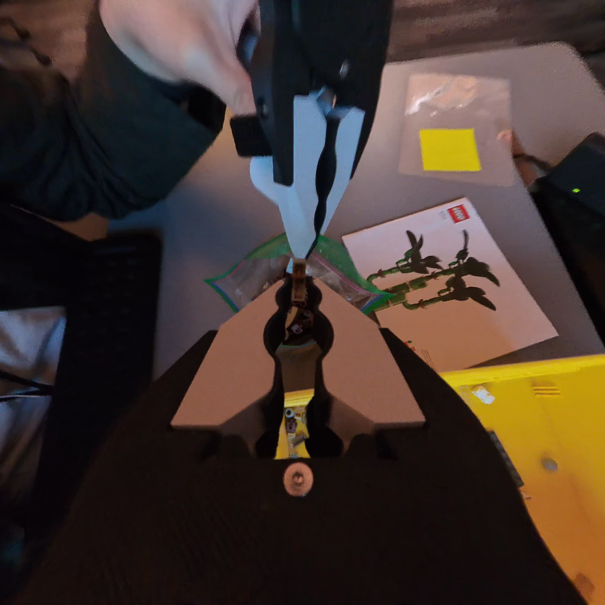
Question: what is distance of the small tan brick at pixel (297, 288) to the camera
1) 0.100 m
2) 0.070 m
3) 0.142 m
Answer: 3)

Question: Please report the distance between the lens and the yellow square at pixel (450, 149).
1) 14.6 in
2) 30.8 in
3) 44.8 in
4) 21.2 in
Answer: 1)

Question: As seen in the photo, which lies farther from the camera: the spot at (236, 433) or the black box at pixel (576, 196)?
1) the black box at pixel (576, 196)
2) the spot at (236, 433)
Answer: 1)

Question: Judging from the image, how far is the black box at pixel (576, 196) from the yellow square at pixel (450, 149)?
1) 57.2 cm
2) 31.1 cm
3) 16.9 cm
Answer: 3)

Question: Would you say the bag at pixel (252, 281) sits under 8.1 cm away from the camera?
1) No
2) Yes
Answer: 1)

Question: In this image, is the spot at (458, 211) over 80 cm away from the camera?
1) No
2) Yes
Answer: 1)

